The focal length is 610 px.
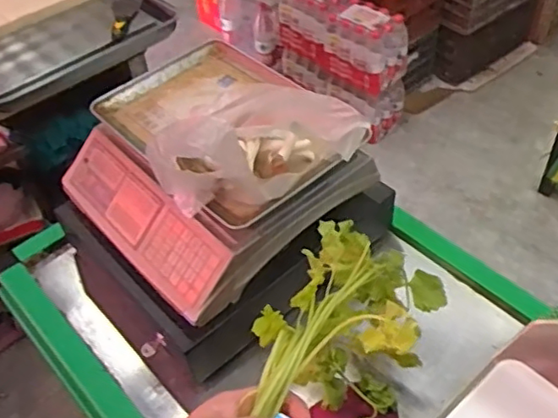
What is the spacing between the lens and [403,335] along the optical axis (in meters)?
0.42

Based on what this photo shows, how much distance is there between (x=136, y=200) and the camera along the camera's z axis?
82.0 cm

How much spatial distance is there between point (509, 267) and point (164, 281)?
1555mm

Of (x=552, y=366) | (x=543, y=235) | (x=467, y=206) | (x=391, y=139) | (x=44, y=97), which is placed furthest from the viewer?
(x=391, y=139)

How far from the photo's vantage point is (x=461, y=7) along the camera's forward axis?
2.31 m

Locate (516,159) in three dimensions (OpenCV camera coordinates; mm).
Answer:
(925, -195, 2372)

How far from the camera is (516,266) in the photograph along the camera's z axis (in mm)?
2034

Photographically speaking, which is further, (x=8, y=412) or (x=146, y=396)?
(x=8, y=412)

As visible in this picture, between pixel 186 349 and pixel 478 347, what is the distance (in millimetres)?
390

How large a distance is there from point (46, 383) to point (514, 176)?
1.78 meters

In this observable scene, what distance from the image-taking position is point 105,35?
1.53 m

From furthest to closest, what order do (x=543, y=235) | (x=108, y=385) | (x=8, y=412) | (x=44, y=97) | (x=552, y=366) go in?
(x=543, y=235), (x=8, y=412), (x=44, y=97), (x=108, y=385), (x=552, y=366)

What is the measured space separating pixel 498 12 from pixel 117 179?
2.10 m

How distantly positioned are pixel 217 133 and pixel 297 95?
0.15 metres

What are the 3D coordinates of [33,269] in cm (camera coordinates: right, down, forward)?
(-37.9, 9.4, 95.7)

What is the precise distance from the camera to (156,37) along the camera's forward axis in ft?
4.73

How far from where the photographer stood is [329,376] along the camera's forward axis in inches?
27.98

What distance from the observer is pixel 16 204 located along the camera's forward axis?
1740 mm

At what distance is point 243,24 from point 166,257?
84.43 inches

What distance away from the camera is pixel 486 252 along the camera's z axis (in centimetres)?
210.0

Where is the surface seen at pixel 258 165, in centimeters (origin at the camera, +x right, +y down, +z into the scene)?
(-2.5, -5.2, 73.6)

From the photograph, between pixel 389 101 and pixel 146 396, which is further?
pixel 389 101

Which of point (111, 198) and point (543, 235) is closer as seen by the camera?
point (111, 198)
